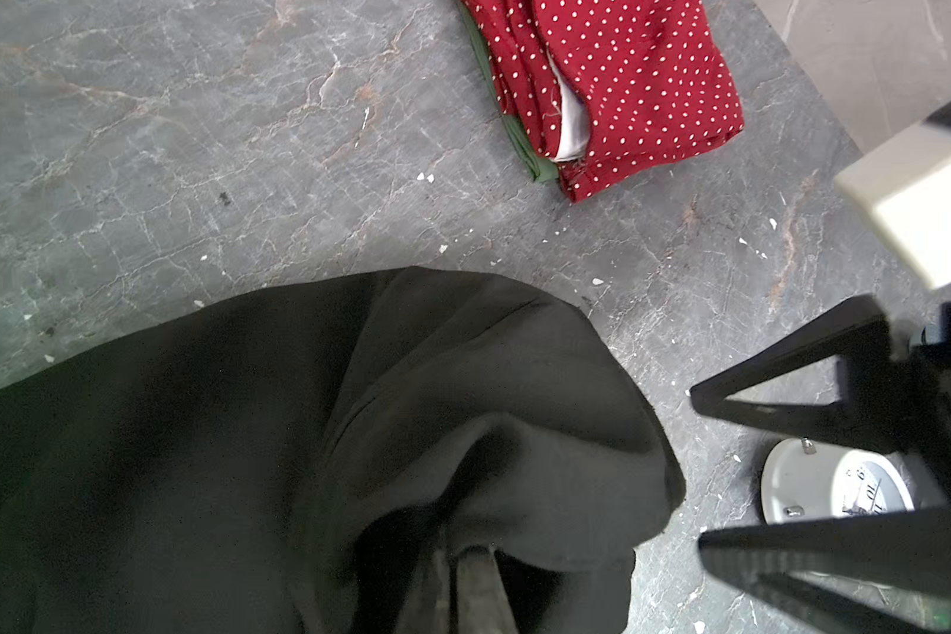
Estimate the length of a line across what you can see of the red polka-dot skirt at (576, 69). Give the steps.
Real size ≈ 18.1 cm
Opposite edges: (498, 100), (706, 20)
Size in pixels = √((706 − 498)² + (100 − 20)²) = 223 px
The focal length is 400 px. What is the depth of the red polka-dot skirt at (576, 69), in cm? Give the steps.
Distance = focal length × real size ÷ size in pixels = 400 × 18.1 ÷ 223 = 32.5 cm
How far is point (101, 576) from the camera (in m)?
0.172
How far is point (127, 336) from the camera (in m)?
0.206
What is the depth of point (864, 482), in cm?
27.0
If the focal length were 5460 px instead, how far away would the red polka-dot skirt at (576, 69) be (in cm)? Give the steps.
Distance = focal length × real size ÷ size in pixels = 5460 × 18.1 ÷ 223 = 443.2 cm
